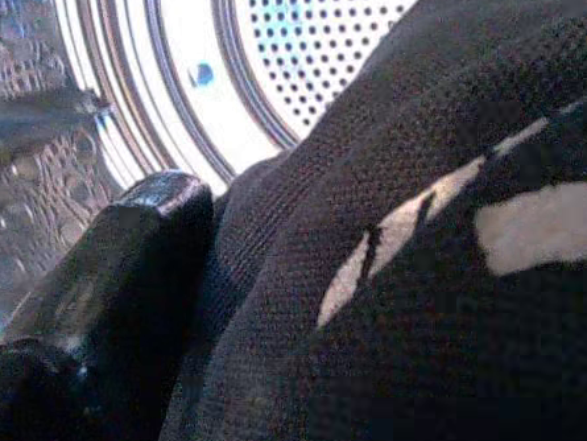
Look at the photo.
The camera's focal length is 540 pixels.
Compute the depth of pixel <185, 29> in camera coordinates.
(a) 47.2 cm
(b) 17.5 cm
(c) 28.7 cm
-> a
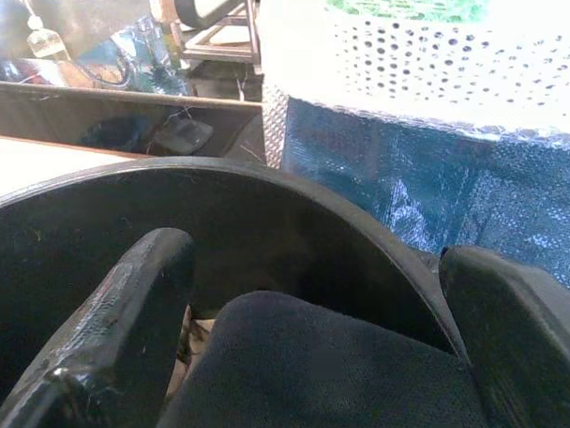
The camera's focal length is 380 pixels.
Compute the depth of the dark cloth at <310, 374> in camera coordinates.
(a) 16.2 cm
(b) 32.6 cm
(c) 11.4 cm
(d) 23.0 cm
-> c
